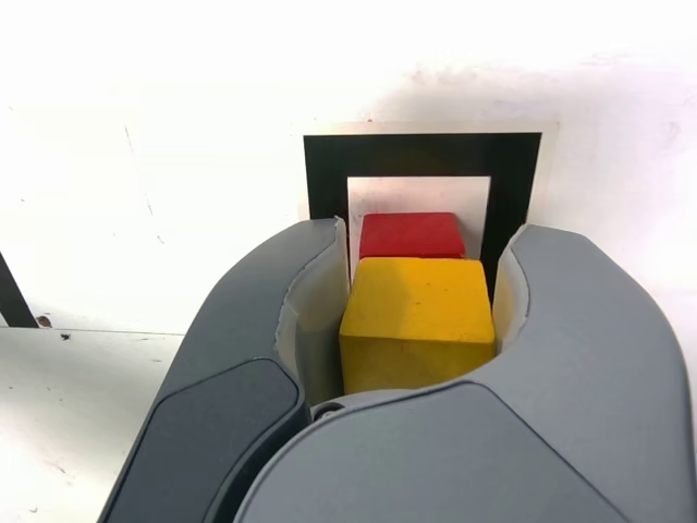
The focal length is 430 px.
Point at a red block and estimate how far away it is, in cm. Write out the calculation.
Position in the image: (400, 234)
Endpoints: (362, 235), (460, 235)
Size in the image = 460 − 362 = 98 px
Real size ≈ 3.9 cm
Depth = focal length × real size / size in the image = 430 × 3.9 / 98 = 17.1 cm
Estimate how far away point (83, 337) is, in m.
0.251
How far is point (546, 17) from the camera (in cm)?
15.1
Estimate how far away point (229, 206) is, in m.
0.200
